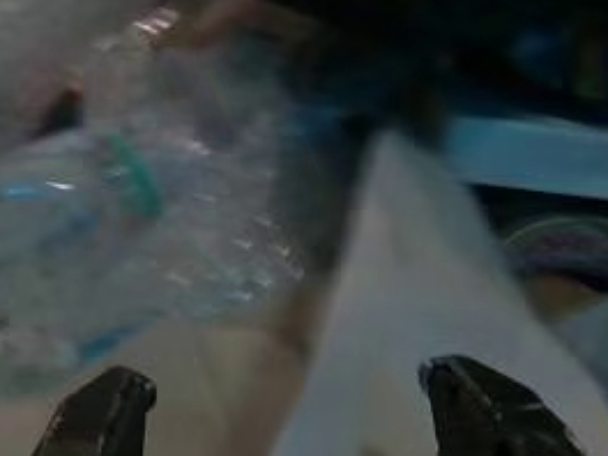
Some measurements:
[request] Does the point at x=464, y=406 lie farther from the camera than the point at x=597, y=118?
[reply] no
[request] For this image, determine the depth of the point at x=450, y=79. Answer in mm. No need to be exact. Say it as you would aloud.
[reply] three hundred one millimetres
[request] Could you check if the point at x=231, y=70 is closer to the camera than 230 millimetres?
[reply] no
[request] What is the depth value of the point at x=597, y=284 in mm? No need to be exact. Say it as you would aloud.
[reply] two hundred ninety-five millimetres
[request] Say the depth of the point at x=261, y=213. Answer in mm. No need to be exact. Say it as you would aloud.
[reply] two hundred seventy-five millimetres
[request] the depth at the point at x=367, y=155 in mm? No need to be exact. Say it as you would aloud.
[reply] two hundred eighty-nine millimetres
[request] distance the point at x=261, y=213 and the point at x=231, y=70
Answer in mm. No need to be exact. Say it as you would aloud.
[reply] sixty millimetres
